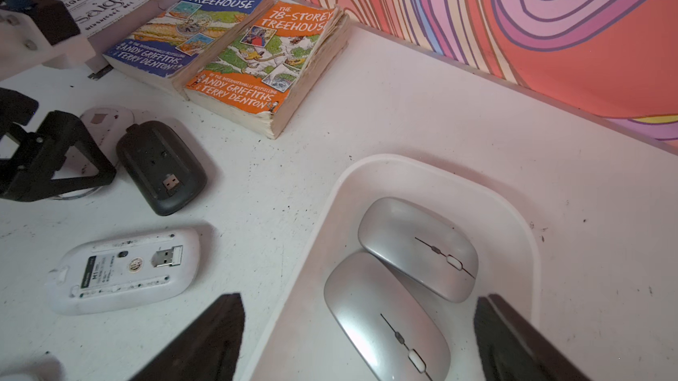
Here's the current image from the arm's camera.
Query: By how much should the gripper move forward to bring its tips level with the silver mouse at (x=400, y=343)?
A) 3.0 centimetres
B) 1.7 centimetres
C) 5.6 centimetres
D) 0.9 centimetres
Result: C)
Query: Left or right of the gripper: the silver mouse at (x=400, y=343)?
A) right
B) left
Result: A)
